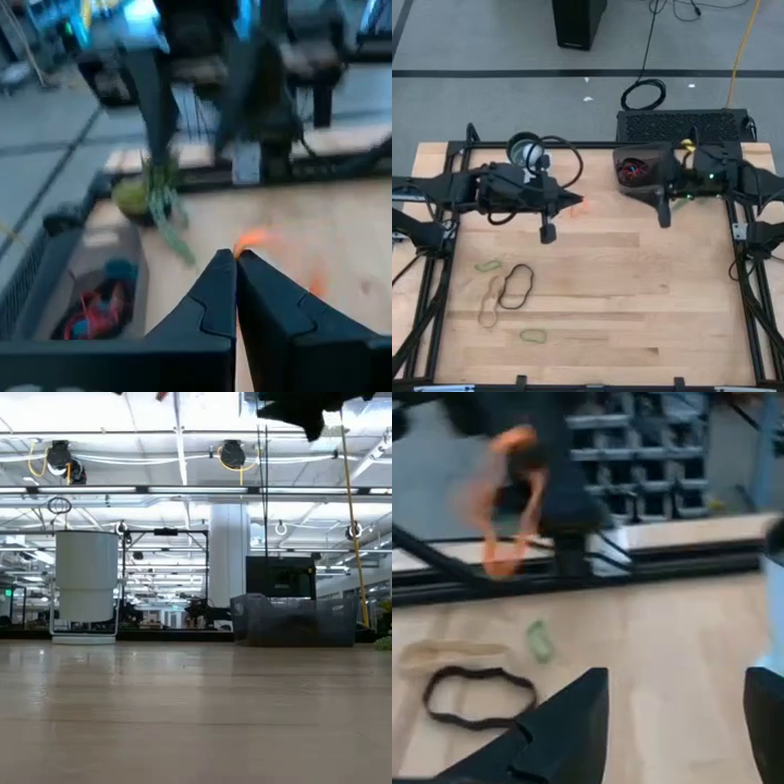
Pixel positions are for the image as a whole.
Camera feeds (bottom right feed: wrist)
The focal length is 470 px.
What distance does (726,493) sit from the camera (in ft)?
8.964

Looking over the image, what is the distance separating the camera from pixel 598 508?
0.633 metres

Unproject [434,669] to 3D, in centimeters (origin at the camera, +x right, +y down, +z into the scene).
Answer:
(-18.5, 9.9, 57.6)

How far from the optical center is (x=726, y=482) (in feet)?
9.316

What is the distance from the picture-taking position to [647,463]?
87.17 inches

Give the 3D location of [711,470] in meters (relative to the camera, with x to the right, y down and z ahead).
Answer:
(0.827, -0.782, 3.031)

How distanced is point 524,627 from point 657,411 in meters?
1.767

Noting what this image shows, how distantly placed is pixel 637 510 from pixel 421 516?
4.304ft

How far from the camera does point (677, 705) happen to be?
0.485 meters

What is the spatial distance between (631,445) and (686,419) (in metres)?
0.273

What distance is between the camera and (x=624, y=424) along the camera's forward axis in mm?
2136

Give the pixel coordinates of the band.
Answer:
(511, 497)

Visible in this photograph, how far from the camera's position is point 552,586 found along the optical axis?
68.5cm

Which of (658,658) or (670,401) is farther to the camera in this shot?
(670,401)

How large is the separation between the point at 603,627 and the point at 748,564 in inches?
9.72

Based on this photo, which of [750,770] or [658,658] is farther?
[658,658]

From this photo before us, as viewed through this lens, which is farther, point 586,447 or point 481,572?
point 586,447

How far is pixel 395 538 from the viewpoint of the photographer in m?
0.637
